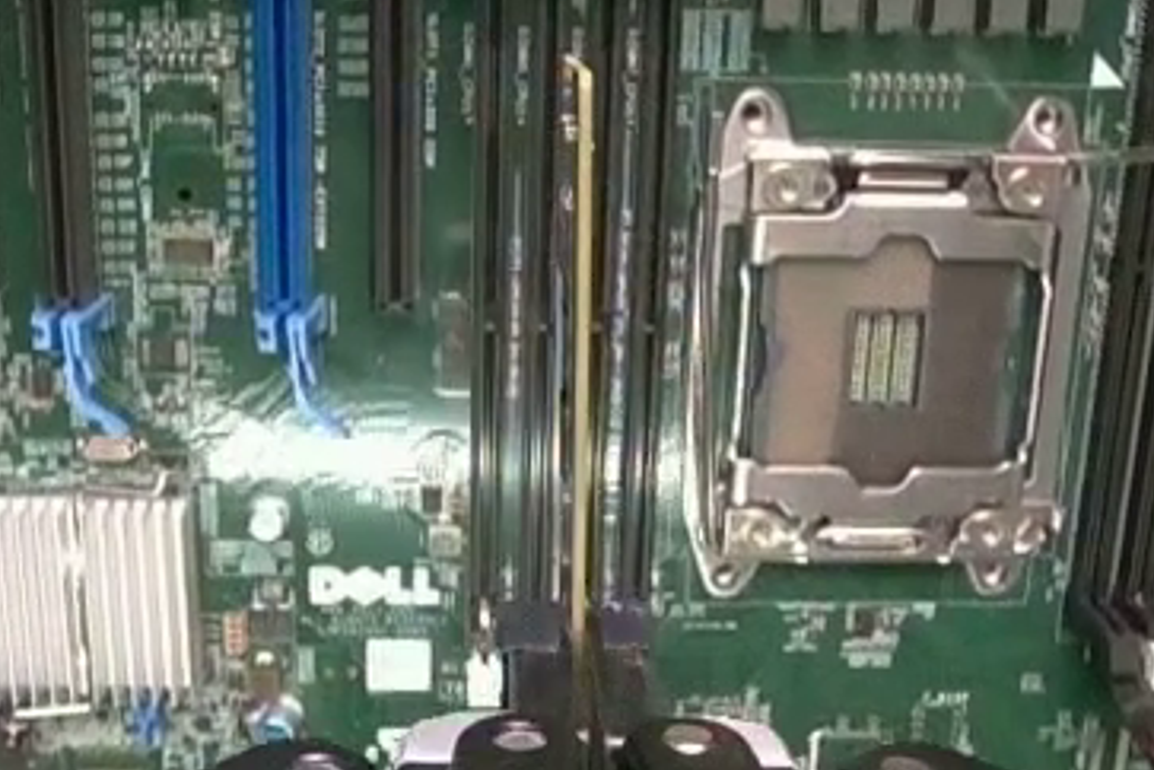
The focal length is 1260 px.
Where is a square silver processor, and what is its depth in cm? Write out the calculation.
Pixel: (882, 322)
Edges: (879, 560), (893, 150)
Apparent size = sqrt((893 - 879)^2 + (560 - 150)^2) = 410 px
Physical size: about 8.3 cm
Distance = focal length * physical size / apparent size = 1260 * 8.3 / 410 = 25.5 cm
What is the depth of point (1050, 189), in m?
0.236
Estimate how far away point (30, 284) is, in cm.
24.0
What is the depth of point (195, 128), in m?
0.234
